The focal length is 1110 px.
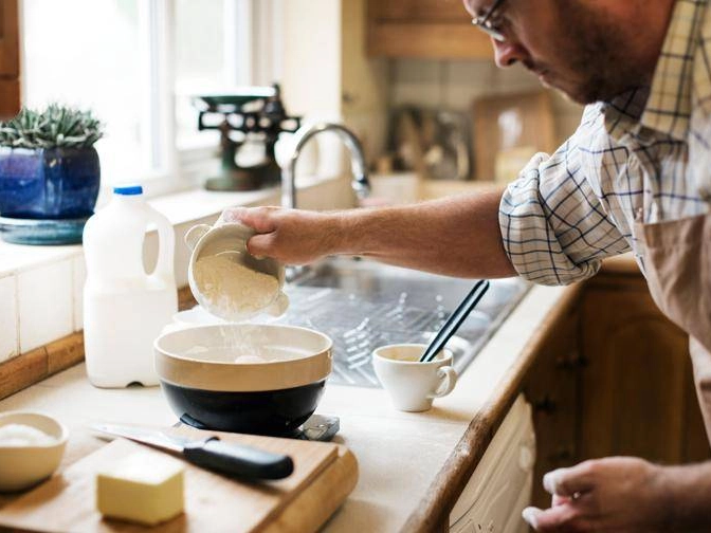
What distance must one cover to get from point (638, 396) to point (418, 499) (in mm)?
1921

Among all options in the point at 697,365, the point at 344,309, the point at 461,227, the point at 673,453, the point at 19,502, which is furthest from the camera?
the point at 673,453

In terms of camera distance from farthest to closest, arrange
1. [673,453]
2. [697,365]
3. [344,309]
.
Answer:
[673,453] → [344,309] → [697,365]

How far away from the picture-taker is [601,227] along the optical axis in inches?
63.6

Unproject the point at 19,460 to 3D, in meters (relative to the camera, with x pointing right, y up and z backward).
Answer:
(-0.36, -0.21, -1.18)

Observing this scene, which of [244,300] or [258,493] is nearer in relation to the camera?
[258,493]

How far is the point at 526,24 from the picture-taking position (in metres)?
1.26

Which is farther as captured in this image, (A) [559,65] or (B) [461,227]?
(B) [461,227]

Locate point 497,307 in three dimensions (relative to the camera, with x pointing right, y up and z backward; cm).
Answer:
(30, -9, -237)

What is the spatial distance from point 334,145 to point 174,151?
602 millimetres

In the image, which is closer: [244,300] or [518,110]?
[244,300]

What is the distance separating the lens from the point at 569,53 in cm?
125

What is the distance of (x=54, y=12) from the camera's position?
218 centimetres

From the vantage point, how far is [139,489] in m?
1.08

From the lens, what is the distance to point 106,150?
8.06ft

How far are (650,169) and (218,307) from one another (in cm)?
61

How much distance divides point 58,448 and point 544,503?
156 cm

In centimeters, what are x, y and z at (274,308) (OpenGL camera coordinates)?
(-12, -6, -165)

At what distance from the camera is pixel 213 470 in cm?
124

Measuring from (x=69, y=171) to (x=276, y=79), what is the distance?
55.6 inches

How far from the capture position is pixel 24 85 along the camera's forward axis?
6.72ft

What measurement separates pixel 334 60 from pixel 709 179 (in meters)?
2.08

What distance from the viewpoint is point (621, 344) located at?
10.1 ft
